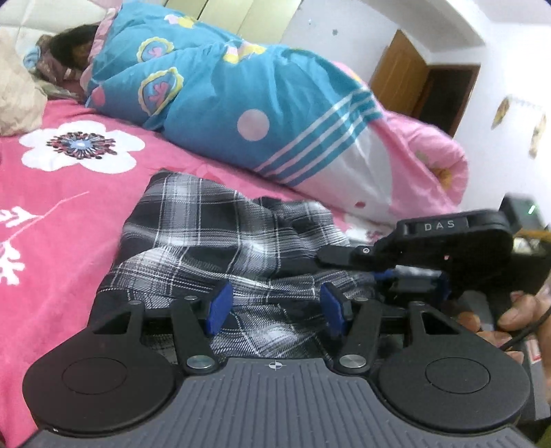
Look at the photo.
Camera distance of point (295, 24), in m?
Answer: 1.937 m from the camera.
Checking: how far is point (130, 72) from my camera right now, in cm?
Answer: Approximately 42.5 cm.
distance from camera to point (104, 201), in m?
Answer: Around 0.217 m.
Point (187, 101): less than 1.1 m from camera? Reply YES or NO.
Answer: YES.
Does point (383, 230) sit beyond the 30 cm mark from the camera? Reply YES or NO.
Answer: YES.
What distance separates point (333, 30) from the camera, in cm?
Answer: Maybe 200.3 cm.
